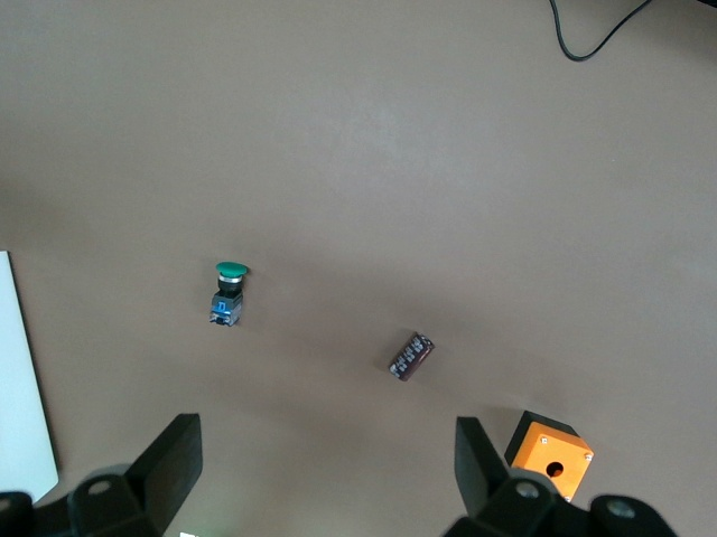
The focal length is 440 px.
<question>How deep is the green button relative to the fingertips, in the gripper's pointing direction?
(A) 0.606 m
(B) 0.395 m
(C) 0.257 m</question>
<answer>B</answer>
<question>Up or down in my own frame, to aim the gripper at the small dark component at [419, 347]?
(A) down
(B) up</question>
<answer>A</answer>
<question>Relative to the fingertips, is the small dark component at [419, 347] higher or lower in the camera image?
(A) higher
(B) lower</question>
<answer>A</answer>
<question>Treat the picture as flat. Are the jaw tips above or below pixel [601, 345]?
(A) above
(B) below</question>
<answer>B</answer>
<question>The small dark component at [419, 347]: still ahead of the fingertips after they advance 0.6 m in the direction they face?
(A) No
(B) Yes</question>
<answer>A</answer>
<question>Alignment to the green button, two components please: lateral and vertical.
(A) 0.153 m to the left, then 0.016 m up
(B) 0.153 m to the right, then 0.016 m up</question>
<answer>A</answer>
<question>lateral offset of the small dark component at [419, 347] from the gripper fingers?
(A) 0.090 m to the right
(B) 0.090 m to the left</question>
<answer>A</answer>
